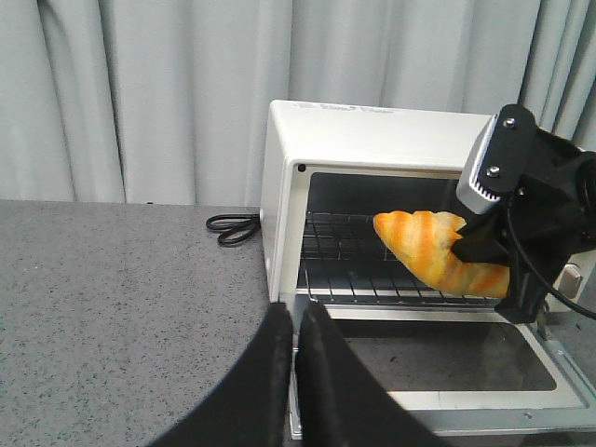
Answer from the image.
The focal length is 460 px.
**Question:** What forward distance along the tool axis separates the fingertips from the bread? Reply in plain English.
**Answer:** 26.9 centimeters.

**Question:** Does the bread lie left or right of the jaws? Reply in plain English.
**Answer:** That's right.

